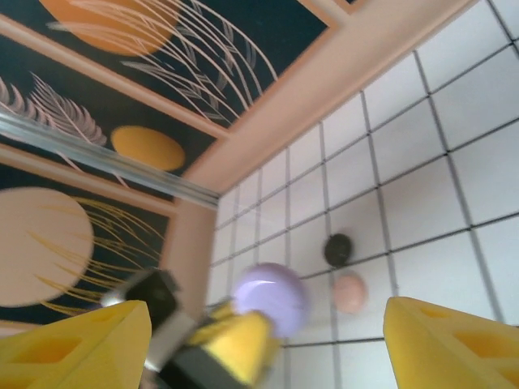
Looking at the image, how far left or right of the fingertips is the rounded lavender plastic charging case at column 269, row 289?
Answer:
Roughly 0.4 cm right for the rounded lavender plastic charging case.
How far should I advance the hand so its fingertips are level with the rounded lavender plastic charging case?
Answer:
Around 7.9 cm forward.
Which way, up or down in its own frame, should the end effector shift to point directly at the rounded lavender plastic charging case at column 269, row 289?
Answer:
In the end effector's frame, pointing straight at the rounded lavender plastic charging case at column 269, row 289 requires the gripper to move down.
